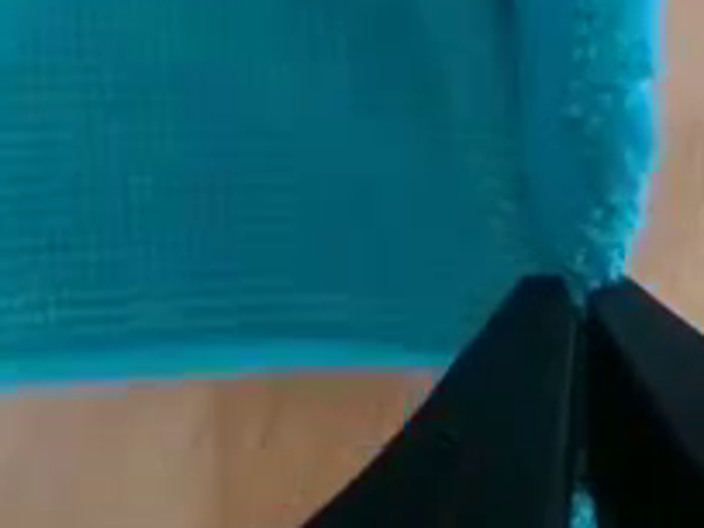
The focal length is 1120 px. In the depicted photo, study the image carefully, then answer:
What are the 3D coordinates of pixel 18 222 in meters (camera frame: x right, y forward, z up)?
(-0.038, 0.134, 0.005)

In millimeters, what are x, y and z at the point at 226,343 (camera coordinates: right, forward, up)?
(-15, 141, -9)

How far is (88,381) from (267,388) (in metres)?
0.022

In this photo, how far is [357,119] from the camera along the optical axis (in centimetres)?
13.7

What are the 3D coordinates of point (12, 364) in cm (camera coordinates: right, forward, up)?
(-3.9, 13.8, -1.1)

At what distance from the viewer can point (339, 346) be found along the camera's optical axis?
142 millimetres

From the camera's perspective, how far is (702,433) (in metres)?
0.072

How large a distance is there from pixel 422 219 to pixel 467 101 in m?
0.016

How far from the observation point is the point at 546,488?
0.067 m

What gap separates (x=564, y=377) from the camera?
0.083 metres

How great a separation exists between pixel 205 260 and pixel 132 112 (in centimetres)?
2.0

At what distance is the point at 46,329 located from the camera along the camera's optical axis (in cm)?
13.7

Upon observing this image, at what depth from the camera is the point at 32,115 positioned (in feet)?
0.432

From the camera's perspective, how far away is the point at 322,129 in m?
0.137

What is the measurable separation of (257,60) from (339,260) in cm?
2.7

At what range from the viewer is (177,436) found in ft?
0.477

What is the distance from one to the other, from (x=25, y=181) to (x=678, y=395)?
0.084 metres
